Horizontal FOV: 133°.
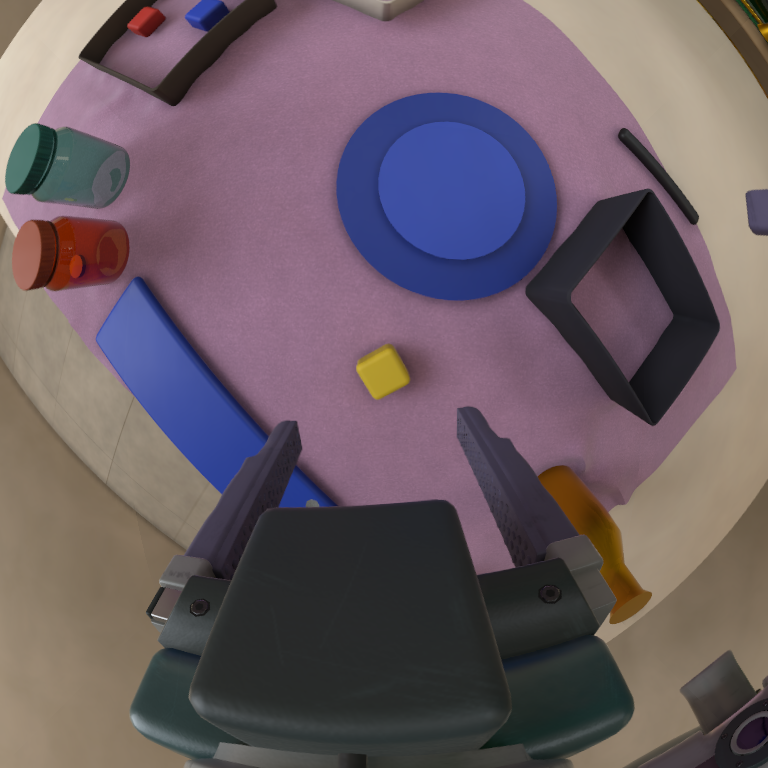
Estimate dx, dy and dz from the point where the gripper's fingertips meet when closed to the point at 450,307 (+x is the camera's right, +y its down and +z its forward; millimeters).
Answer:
(58, -86, 98)

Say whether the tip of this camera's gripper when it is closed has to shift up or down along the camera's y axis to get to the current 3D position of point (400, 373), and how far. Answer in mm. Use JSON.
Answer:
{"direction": "up", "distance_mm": 31}

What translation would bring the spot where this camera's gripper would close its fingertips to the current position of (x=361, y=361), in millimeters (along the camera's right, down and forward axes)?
(-14, -41, 92)

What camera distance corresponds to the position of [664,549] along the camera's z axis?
1.287ft

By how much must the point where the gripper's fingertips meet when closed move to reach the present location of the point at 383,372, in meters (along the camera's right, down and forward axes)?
(0.003, -0.032, 0.088)

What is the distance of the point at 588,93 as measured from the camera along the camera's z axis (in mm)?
193

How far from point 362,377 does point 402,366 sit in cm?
3.2

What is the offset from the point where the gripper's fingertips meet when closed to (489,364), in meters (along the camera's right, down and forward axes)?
(0.096, -0.040, 0.114)

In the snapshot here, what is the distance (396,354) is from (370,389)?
0.034 meters

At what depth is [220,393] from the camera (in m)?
0.272

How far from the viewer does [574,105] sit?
0.655 feet

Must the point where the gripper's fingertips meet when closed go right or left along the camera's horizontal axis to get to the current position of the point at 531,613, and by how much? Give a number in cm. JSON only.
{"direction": "right", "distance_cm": 2.9}

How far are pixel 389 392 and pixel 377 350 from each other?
0.035 meters

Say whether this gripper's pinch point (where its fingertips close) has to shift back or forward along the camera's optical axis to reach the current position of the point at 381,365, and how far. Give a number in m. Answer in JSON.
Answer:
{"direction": "forward", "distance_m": 0.086}

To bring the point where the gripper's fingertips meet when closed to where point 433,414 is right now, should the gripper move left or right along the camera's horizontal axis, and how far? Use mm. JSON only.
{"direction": "right", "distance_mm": 48}

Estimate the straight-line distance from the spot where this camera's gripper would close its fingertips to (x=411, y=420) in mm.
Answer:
133

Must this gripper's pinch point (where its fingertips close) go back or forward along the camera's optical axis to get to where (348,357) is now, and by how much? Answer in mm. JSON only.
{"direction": "forward", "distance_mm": 111}

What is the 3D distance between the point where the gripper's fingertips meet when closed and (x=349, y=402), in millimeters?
126

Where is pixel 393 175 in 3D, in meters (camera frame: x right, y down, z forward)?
(0.007, -0.160, 0.220)

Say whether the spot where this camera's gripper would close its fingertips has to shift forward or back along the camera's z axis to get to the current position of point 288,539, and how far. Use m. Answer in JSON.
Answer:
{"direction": "back", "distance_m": 0.126}
